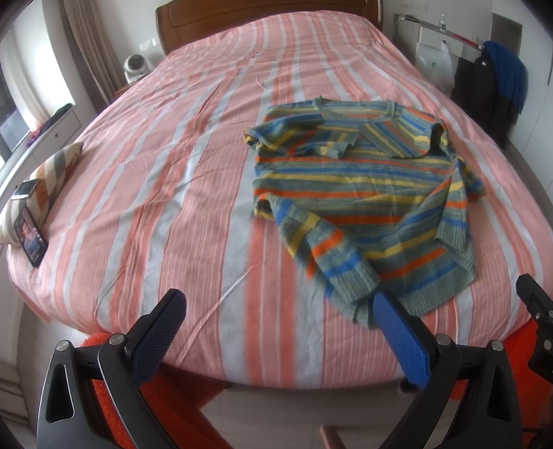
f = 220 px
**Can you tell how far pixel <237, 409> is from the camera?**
55.9 centimeters.

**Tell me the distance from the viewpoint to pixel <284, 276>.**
About 22.7 centimeters.

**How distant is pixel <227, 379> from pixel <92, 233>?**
Just about 31.3 centimeters.

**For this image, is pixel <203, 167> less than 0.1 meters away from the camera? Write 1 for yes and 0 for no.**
0

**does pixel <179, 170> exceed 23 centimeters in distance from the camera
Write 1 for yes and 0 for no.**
1

